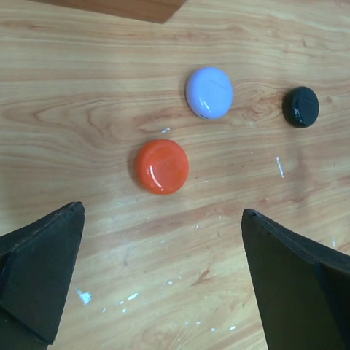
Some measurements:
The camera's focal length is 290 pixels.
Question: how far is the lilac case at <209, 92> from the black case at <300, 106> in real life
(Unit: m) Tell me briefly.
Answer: Around 0.131 m.

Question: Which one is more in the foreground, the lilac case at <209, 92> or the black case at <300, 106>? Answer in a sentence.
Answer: The lilac case is the nearer one.

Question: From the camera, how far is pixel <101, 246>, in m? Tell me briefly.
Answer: 0.234 m.

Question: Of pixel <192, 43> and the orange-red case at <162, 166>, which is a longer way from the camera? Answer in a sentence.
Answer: Pixel <192, 43> is further.

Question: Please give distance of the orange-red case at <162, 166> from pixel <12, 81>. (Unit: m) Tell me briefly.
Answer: roughly 0.131 m

